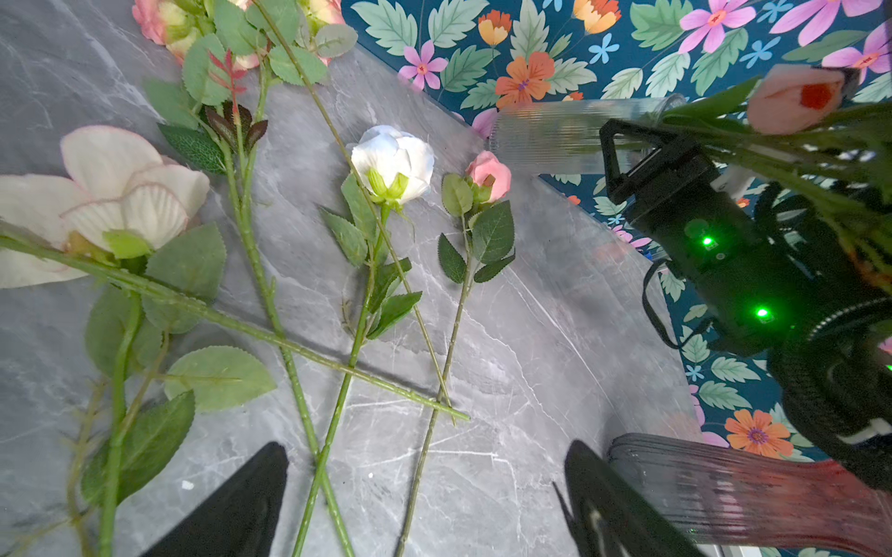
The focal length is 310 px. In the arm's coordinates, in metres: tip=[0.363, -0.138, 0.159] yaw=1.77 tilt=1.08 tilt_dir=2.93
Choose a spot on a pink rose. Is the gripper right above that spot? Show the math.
Pink rose: pixel (484, 167)
Spot straight below the gripper: (298, 453)
Error right in the picture ≈ 0.142 m
Error up in the picture ≈ 0.273 m
Picture right, in the arm's axes = (cos(yaw), sin(yaw)) = (cos(1.77), sin(1.77)) = (-0.198, 0.980)
Picture up, in the arm's axes = (-sin(yaw), cos(yaw)) = (-0.980, -0.198)
Move = error right × picture right + error up × picture up = 0.142 × (-0.198, 0.980) + 0.273 × (-0.980, -0.198) = (-0.296, 0.085) m
Target = tip + move = (0.363, -0.138) + (-0.296, 0.085) = (0.067, -0.053) m
Length of the move = √((-0.296)² + 0.085²) = 0.308 m
Lined up (within 0.02 m)? 0.308 ≥ 0.02, so no
